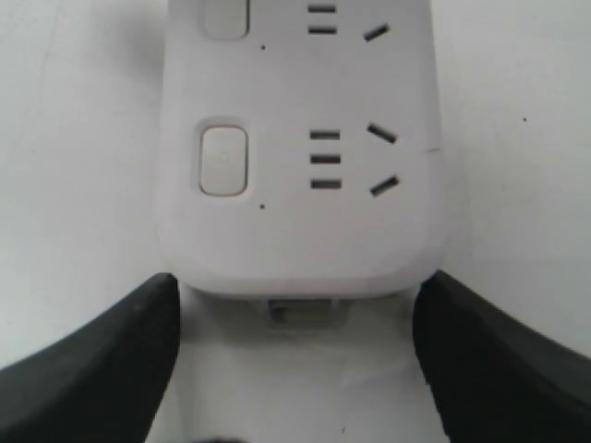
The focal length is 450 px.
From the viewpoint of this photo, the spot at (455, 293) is 10.0 centimeters away.
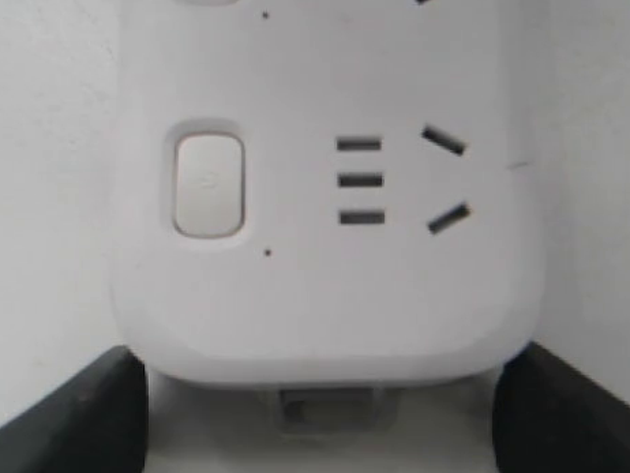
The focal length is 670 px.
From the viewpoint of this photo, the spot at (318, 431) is 12.6 centimeters away.
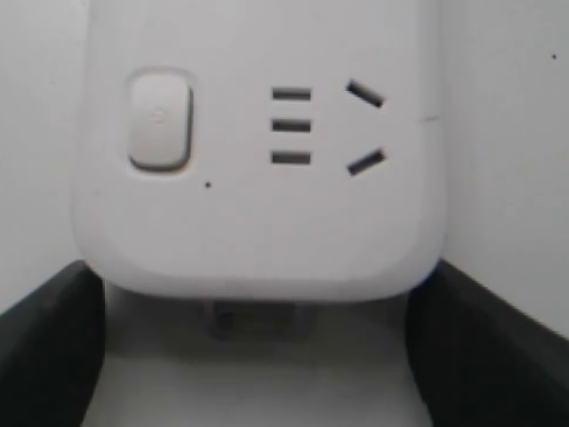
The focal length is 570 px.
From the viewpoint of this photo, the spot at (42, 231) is 12.9 centimeters away.
